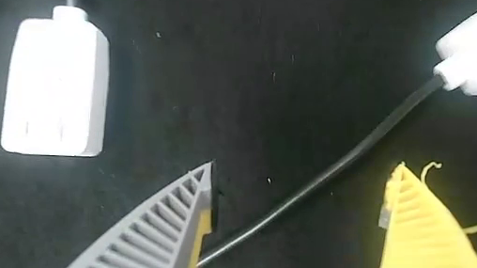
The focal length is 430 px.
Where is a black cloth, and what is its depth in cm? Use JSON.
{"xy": [270, 29], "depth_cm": 18.2}
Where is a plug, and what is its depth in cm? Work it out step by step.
Pixel: (57, 86)
Opposite edges: (50, 155), (63, 6)
Apparent span = √((63 − 50)² + (155 − 6)²) = 150 px
True span ≈ 5.9 cm
Distance from the camera = focal length × true span / apparent span = 430 × 5.9 / 150 = 16.9 cm
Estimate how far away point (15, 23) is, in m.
0.179
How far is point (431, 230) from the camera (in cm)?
9.4
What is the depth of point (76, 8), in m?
0.169
